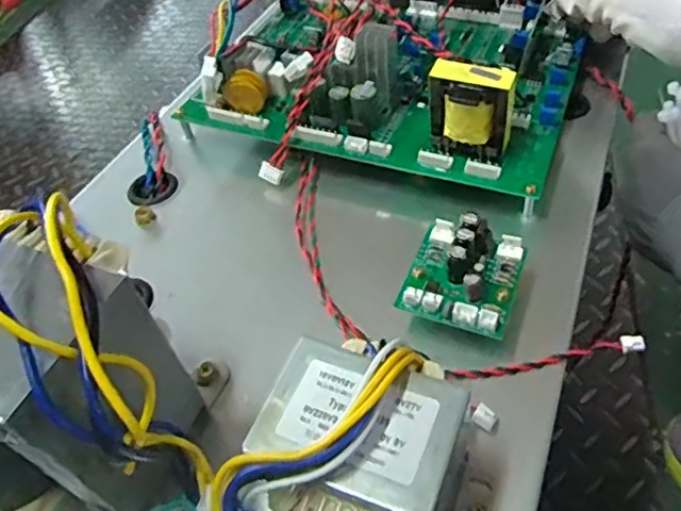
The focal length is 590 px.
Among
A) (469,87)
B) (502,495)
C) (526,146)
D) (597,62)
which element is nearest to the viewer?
(502,495)

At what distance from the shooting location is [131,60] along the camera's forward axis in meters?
1.30

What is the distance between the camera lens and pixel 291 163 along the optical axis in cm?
38.3

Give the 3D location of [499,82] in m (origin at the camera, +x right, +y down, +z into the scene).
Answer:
(0.084, -0.092, 0.300)

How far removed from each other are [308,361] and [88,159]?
96.8 cm

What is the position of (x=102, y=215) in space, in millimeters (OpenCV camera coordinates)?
(-142, -25, 371)

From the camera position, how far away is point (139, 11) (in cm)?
142.9

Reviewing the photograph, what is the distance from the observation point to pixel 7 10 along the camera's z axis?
1.47 m

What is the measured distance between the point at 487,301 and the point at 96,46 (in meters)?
1.35

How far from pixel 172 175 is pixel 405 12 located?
0.22m

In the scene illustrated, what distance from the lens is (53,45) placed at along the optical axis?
53.84 inches

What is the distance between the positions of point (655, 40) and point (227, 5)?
283 mm

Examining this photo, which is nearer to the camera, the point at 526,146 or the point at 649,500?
the point at 526,146

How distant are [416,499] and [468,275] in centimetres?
11.0

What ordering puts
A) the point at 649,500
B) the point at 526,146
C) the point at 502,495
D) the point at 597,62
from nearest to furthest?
the point at 502,495
the point at 526,146
the point at 597,62
the point at 649,500

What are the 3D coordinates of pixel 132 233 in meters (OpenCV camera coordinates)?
(-0.121, -0.014, 0.360)

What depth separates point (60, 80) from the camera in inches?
50.24

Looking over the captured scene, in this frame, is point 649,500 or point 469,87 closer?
point 469,87

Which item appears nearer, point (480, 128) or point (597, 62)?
point (480, 128)

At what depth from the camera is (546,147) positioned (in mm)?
337

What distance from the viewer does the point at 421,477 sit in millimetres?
195

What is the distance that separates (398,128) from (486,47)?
111mm

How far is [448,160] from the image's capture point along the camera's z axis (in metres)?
0.33
